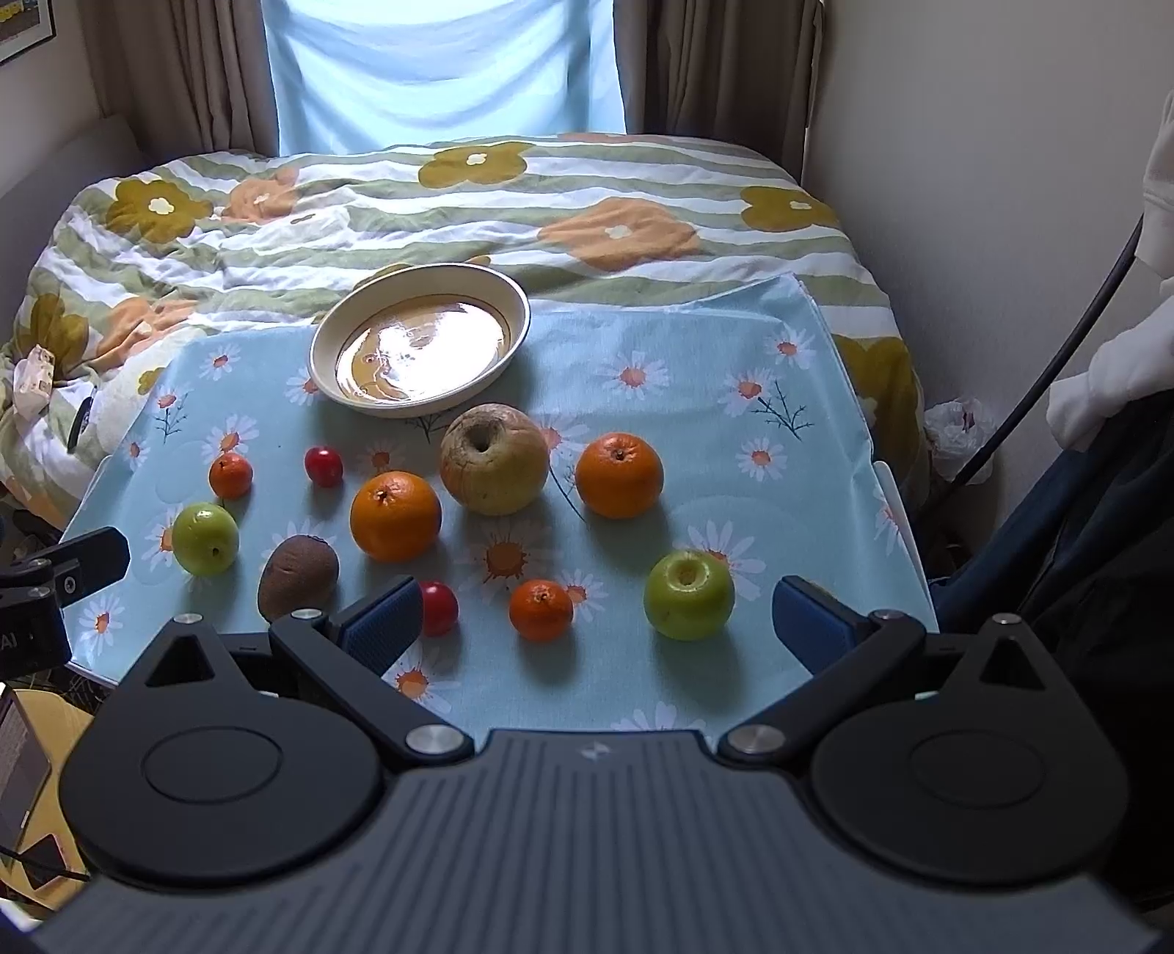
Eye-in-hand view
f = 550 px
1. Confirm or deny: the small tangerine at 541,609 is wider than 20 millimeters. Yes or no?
Yes
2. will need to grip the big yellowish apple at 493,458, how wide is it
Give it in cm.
That'd be about 7 centimeters.
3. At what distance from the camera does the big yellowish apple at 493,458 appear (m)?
Close to 0.33 meters.
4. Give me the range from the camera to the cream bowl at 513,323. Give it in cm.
Somewhere near 47 centimeters.
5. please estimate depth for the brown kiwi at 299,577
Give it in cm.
I'd estimate 30 centimeters.
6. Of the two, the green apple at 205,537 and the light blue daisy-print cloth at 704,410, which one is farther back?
Farther: the light blue daisy-print cloth
